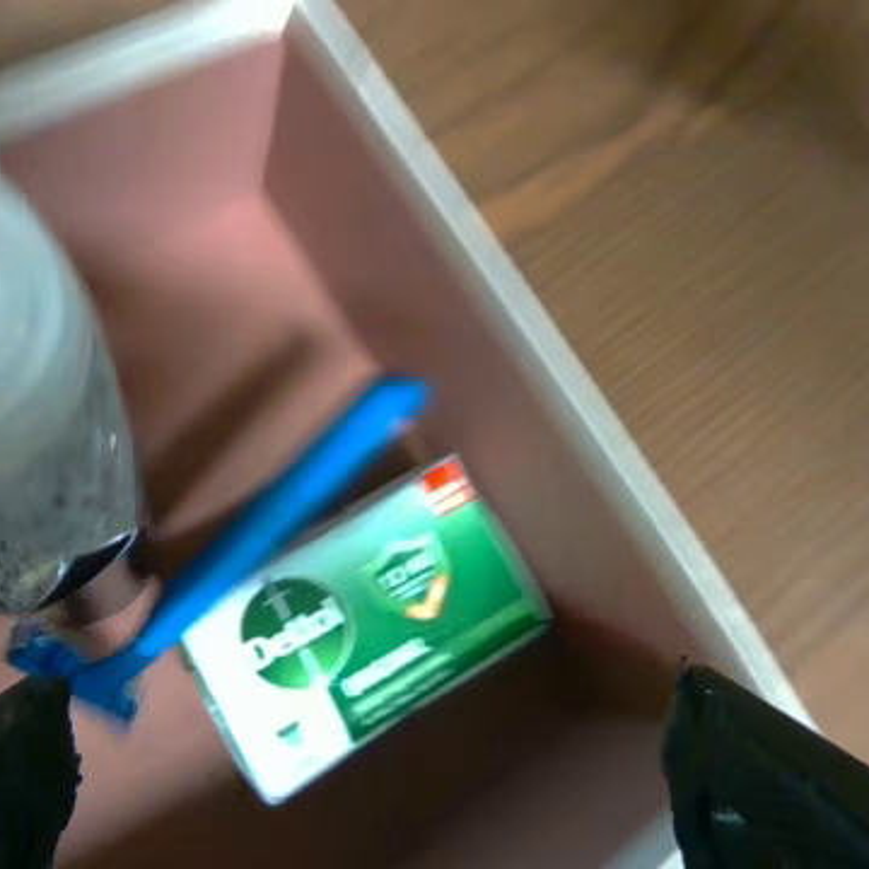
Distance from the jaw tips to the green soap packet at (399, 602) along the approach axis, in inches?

Approximately 3.7 inches

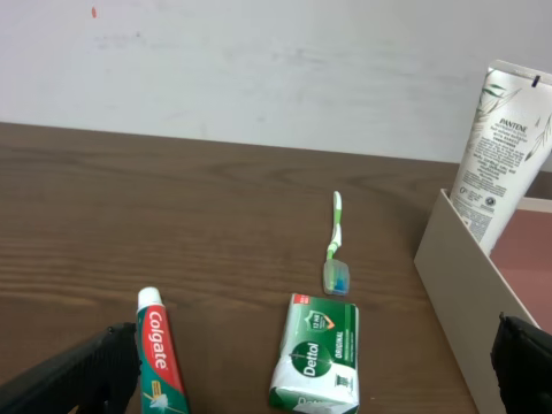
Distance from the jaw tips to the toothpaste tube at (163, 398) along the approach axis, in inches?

Approximately 3.2 inches

